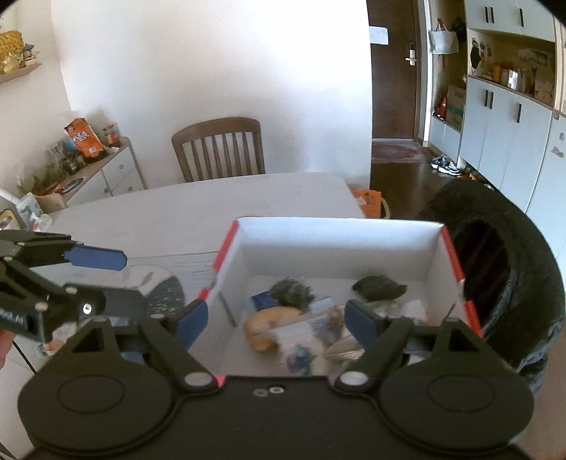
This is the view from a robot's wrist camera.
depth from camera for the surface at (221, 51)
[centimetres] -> 96.1
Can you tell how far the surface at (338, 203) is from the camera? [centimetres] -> 54.8
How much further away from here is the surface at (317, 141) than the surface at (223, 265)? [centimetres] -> 96.1
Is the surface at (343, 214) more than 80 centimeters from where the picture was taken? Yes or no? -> no
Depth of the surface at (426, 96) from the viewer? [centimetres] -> 222.0
